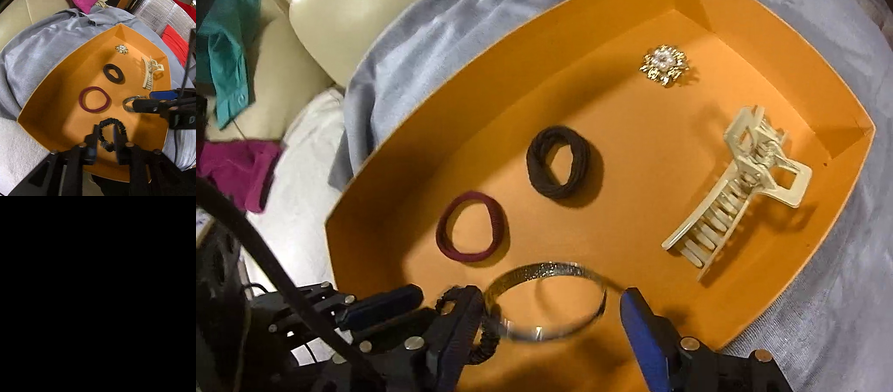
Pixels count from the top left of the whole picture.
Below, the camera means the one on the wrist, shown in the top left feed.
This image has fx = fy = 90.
What depth would a depth sensor at the camera report for the surface at column 80, row 28 (centimeters)?
27
I want to know how far the gold brooch at column 121, row 48 is from the camera. (Unit: centimeters)
23
I'd like to know how much farther the surface at column 70, row 30 is than the surface at column 72, row 91 from where the camera is. (Unit: centimeters)
9
Distance, the gold brooch at column 121, row 48 to the surface at column 117, row 74 (centimeters)?
10
The surface at column 117, row 74 or the orange tray at column 56, row 84, farther from camera?
surface at column 117, row 74
Checking: how far is the surface at column 148, row 118 from my camera right now (centimeters)?
17
Measure the orange tray at column 56, row 84 to the surface at column 80, row 28, straight line. (Unit: centimeters)
27
